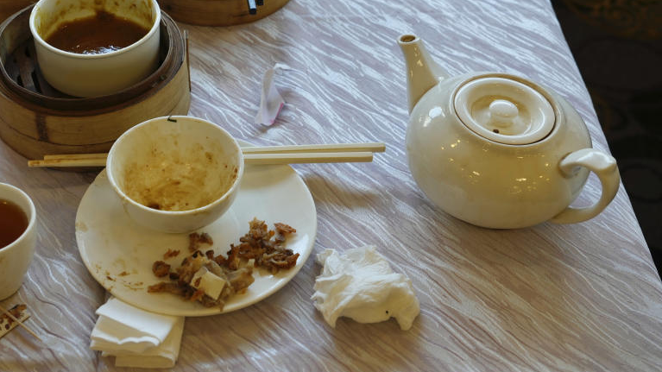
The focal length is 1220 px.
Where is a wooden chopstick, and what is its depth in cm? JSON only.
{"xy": [249, 154], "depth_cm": 86.8}
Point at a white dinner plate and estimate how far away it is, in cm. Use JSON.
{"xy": [148, 246], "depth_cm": 81.6}
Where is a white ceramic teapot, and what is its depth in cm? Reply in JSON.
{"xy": [498, 147], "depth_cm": 79.6}
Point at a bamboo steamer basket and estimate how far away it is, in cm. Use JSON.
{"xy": [65, 113], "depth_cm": 86.1}
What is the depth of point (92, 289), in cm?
80.4
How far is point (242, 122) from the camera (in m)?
0.930
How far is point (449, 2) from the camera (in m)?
1.048
